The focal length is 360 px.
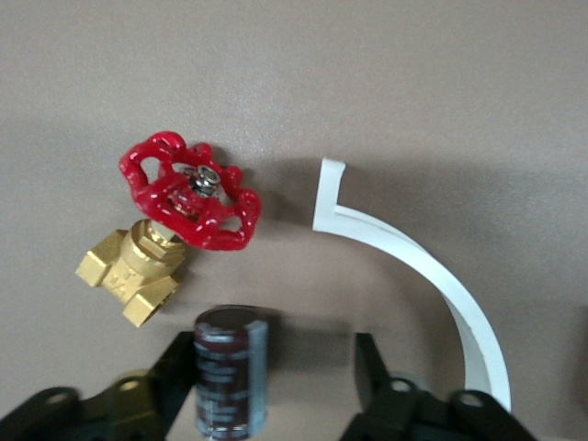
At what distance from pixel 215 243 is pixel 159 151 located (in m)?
0.036

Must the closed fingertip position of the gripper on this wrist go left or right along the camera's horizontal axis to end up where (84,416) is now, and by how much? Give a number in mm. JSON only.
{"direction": "left", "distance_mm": 52}

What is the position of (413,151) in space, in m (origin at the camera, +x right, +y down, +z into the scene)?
(0.048, -0.030, 0.146)

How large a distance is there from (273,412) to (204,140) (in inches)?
5.08

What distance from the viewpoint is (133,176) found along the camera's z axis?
10.9 centimetres

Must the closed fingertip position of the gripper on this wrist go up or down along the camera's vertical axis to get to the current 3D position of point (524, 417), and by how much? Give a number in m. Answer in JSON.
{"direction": "down", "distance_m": 0.025}

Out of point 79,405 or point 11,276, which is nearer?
point 79,405

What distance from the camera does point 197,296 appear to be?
0.162m

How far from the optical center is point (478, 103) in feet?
0.463

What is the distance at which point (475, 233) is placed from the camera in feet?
0.488

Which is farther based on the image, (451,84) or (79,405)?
(451,84)

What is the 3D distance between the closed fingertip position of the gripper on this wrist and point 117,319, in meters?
0.076

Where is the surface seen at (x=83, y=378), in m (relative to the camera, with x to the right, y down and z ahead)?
(-0.104, 0.075, 0.172)

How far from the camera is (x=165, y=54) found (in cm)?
14.7

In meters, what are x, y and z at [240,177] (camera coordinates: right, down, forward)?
(-0.023, -0.019, 0.142)

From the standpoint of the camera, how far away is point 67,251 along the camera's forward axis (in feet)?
0.533

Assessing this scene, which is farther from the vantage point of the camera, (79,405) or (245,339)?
(245,339)

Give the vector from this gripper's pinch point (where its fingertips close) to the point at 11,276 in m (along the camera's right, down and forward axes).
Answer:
(-0.124, -0.038, 0.002)

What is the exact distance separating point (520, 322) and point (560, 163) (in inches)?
2.68

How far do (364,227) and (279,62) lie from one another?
76 millimetres

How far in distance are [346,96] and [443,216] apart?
6.4 cm

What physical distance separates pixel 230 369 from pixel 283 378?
39 mm

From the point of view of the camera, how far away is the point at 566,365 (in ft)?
0.505

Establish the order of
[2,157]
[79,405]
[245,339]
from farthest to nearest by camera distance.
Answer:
[2,157] > [245,339] > [79,405]

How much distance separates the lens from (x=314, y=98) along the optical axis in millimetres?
145

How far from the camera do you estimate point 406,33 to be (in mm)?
139

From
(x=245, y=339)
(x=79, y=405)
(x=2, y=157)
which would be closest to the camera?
(x=79, y=405)
